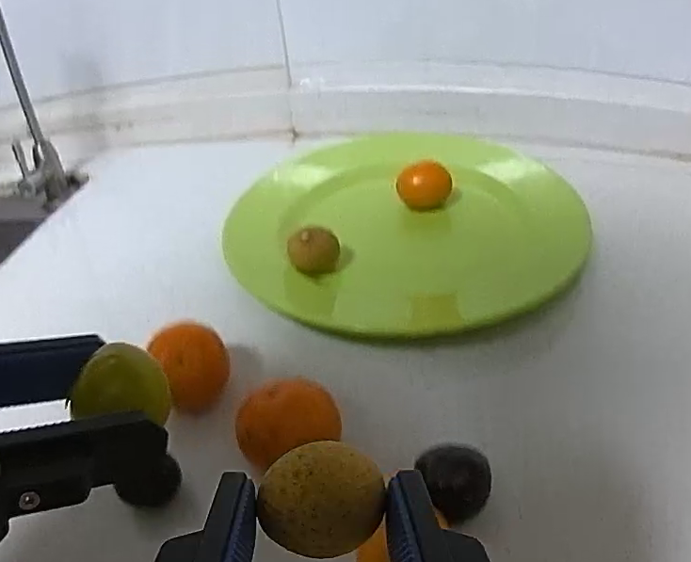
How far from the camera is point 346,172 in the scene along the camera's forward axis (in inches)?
15.57

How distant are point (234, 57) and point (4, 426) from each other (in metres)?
0.36

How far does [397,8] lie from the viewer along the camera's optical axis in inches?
16.51

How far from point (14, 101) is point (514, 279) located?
556mm

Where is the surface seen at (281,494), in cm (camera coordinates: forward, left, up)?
(10.7, 1.2, -4.2)

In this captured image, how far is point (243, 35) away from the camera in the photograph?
46.0 centimetres

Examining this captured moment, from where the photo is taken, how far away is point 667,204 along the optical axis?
358mm

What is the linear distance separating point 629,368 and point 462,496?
0.382 feet

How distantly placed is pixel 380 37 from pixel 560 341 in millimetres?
292

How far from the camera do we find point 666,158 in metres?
0.42

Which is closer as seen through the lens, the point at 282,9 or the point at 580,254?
the point at 580,254

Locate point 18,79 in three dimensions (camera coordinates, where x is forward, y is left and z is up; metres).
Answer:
(0.421, 0.278, 0.180)

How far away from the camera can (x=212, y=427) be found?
243 mm

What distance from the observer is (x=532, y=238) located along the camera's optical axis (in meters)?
0.32

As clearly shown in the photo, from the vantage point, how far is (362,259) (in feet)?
1.07

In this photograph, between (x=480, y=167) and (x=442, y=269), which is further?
(x=480, y=167)

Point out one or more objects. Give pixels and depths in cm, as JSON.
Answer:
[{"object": "small brown fruit", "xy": [313, 249], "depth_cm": 30.4}, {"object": "yellowish-brown fruit", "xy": [322, 499], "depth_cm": 10.5}, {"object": "green plate", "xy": [501, 287], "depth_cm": 28.2}]

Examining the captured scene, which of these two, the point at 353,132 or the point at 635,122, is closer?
the point at 635,122
